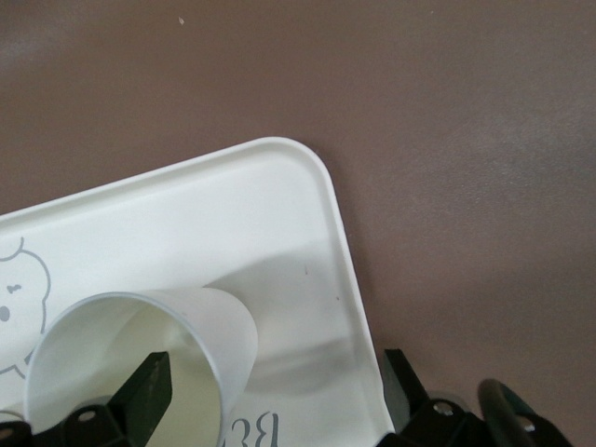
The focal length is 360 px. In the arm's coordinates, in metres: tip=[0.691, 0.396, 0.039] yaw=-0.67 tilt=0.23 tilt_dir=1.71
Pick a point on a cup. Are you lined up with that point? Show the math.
Cup: pixel (102, 337)
Where the gripper would land: (291, 335)
Error right in the picture ≈ -0.079 m
Error up in the picture ≈ 0.009 m
Picture right, in the arm's axes = (cos(yaw), sin(yaw)) = (cos(-0.67), sin(-0.67)) = (0.784, -0.621)
Picture up, in the arm's axes = (-sin(yaw), cos(yaw)) = (0.621, 0.784)
Move = error right × picture right + error up × picture up = -0.079 × (0.784, -0.621) + 0.009 × (0.621, 0.784) = (-0.056, 0.056) m
Goal = tip + move = (0.691, 0.396) + (-0.056, 0.056) = (0.635, 0.452) m
Distance to move = √((-0.056)² + 0.056²) = 0.079 m
Lined up (within 0.02 m)? 0.079 ≥ 0.02, so no
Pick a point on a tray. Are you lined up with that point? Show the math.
Tray: pixel (240, 219)
Where the gripper would land: (291, 335)
Error right in the picture ≈ -0.028 m
Error up in the picture ≈ 0.064 m
Picture right, in the arm's axes = (cos(yaw), sin(yaw)) = (cos(-0.67), sin(-0.67)) = (0.784, -0.621)
Picture up, in the arm's axes = (-sin(yaw), cos(yaw)) = (0.621, 0.784)
Move = error right × picture right + error up × picture up = -0.028 × (0.784, -0.621) + 0.064 × (0.621, 0.784) = (0.018, 0.068) m
Goal = tip + move = (0.691, 0.396) + (0.018, 0.068) = (0.709, 0.464) m
Distance to move = √(0.018² + 0.068²) = 0.070 m
Lined up (within 0.02 m)? 0.070 ≥ 0.02, so no
